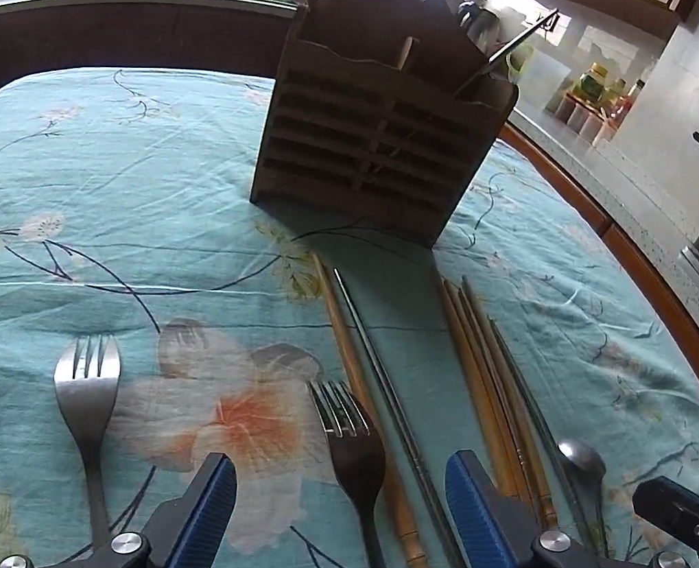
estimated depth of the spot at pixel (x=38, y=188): 277 mm
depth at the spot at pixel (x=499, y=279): 360 mm
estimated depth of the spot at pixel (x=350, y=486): 184 mm
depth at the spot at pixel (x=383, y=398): 228 mm
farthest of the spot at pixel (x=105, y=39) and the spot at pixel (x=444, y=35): the spot at pixel (x=105, y=39)
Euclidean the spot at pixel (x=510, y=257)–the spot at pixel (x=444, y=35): 211 mm
